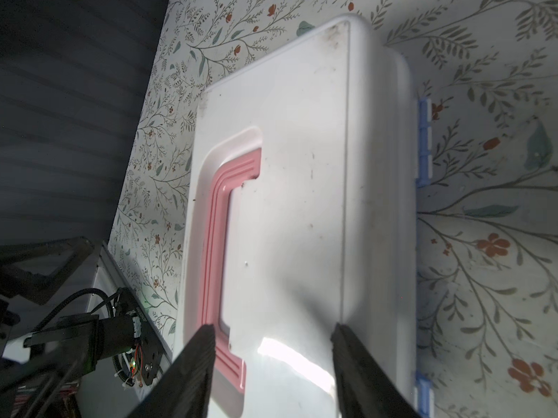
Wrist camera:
how much further forward from the gripper tips to the lid near x=296, y=179
Tell me briefly.
Answer: 1.9 in from the fingertips.
In the image from the wrist camera, what shift lines the gripper up on the lid near x=296, y=179? Tell me briefly.
Answer: Shift 0.5 in to the right and 1.7 in up.
